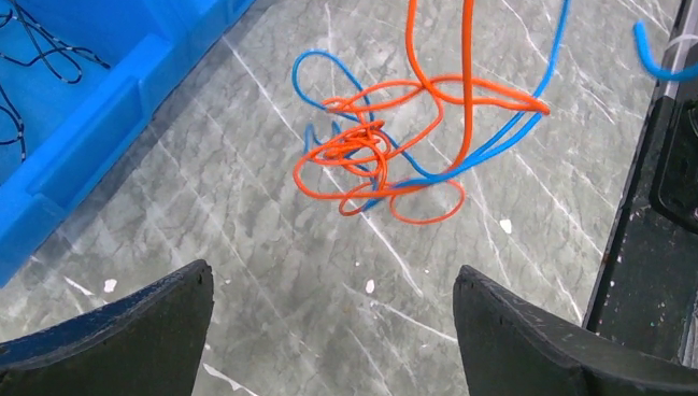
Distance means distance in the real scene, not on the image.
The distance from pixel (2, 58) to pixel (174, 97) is 9.6 centimeters.
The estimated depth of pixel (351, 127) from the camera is 31.5 centimeters.
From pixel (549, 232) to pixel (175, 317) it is 27.2 centimeters.
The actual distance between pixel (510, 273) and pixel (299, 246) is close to 13.8 centimeters.
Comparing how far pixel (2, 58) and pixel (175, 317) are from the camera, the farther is pixel (2, 58).
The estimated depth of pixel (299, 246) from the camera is 27.5 centimeters.
